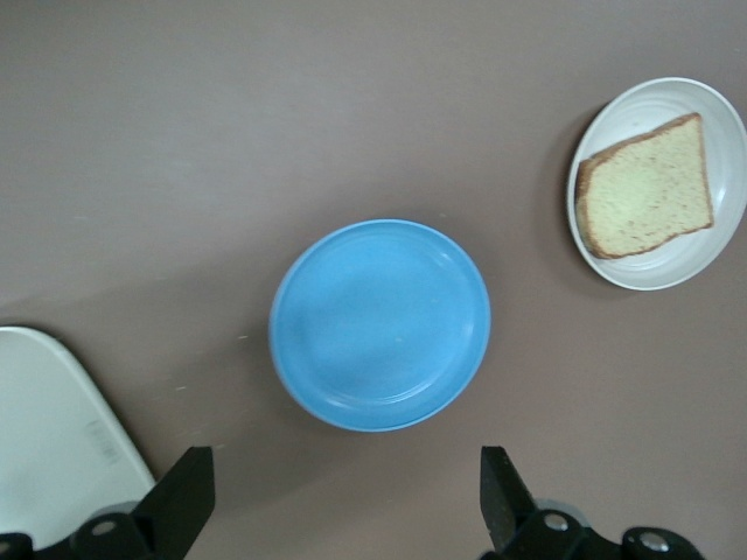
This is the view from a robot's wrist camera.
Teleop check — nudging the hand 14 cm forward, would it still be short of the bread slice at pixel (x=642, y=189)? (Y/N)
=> Y.
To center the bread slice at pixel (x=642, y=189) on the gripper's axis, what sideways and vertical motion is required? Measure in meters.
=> Right 0.267 m; up 0.130 m.
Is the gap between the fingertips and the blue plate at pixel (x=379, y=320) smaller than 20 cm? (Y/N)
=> N.
